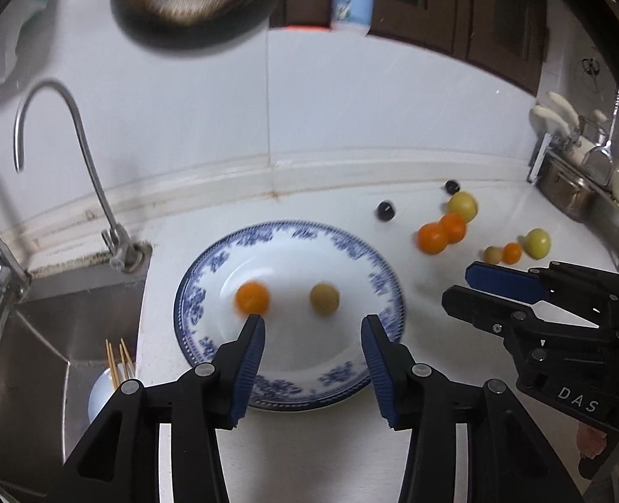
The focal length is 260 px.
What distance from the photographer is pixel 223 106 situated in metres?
0.29

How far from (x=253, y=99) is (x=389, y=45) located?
214 mm

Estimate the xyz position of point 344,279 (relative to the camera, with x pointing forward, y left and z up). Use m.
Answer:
(0.267, -0.036, -0.028)

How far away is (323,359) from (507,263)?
29.3 cm

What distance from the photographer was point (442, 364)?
0.20m

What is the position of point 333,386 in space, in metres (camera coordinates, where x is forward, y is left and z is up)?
(0.178, -0.018, -0.101)

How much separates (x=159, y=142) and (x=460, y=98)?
0.51 metres

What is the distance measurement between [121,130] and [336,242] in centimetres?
32.8

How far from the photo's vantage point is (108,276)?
280 mm

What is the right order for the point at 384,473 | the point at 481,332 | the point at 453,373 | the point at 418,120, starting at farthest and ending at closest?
the point at 418,120
the point at 481,332
the point at 453,373
the point at 384,473

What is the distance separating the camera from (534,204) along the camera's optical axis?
1.483 ft

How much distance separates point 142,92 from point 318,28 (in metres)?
0.25

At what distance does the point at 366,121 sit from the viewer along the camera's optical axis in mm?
365

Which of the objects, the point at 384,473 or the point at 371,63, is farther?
the point at 371,63

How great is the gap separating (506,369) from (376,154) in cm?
36.6

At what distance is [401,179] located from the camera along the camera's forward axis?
0.44 m

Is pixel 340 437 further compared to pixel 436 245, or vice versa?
pixel 436 245

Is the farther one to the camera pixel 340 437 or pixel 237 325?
pixel 237 325

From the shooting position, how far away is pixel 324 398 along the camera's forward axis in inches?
6.68

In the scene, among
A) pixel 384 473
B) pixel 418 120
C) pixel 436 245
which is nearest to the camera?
pixel 384 473

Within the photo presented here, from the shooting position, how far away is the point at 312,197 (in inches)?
15.49

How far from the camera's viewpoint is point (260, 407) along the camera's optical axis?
6.35 inches

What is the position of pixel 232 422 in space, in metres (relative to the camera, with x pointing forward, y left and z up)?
(0.065, 0.024, -0.052)
